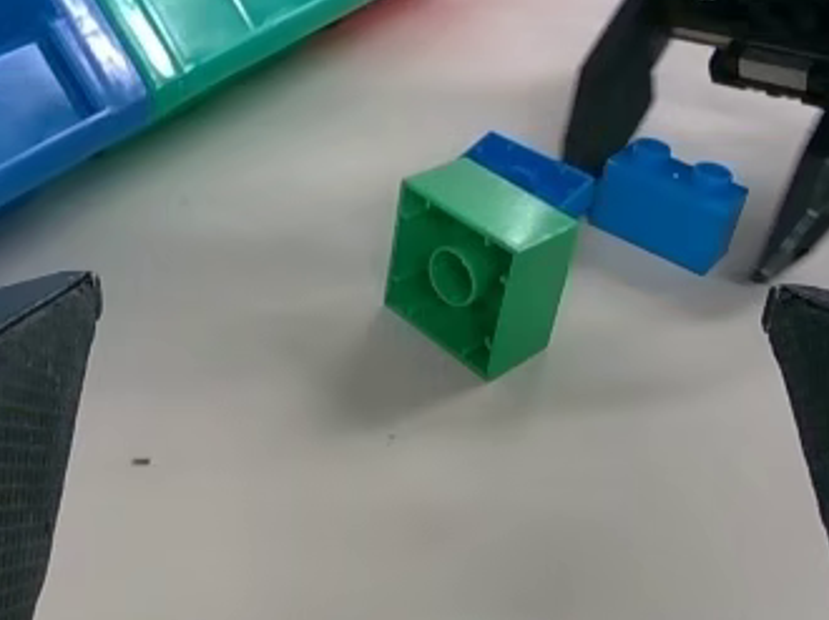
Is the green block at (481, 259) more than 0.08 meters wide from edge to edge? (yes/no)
No
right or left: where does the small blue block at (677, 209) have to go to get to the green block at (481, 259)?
Left
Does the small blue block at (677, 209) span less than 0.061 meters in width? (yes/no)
Yes
